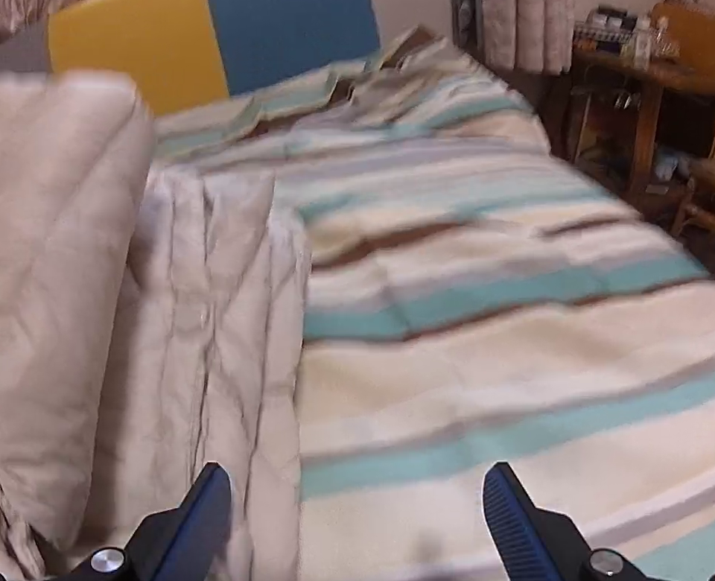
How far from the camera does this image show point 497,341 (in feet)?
0.840

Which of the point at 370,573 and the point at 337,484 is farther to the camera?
the point at 337,484

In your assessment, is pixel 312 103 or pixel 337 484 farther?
pixel 312 103

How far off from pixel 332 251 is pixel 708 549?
0.305 metres

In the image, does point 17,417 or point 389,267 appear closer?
point 17,417

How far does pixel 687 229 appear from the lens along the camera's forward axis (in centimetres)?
115.3

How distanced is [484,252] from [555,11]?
1.205 metres

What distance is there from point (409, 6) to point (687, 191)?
3.249ft

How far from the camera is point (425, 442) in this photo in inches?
8.28

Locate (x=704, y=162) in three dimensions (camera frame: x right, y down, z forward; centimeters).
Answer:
(99.2, -41.3, 101.7)

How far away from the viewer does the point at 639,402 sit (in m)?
0.211

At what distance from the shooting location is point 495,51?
1.193 metres

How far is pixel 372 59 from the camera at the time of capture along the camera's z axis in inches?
37.90

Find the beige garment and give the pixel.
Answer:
(19,304)

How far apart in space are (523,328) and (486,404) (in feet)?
0.201

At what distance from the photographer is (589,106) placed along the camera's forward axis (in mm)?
1284

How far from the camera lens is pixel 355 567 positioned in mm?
161

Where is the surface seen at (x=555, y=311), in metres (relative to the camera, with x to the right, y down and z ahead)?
(0.124, 0.010, 0.270)
